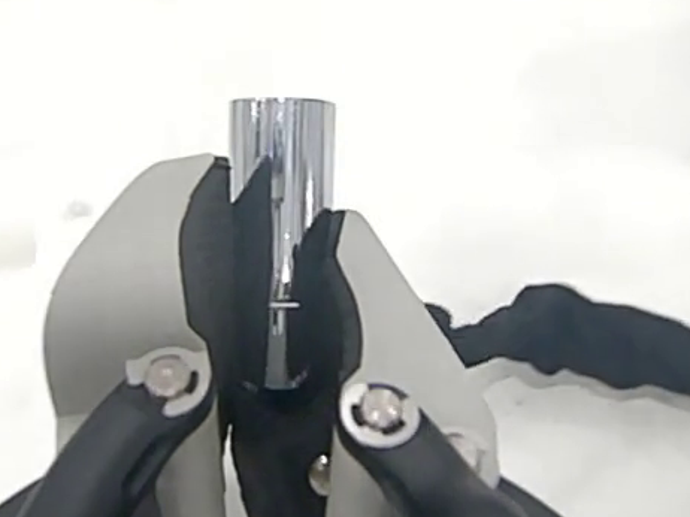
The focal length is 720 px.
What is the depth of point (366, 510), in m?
0.086
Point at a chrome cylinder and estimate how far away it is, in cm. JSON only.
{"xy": [280, 175], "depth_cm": 12.4}
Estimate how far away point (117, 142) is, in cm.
32.3
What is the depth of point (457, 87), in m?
0.325
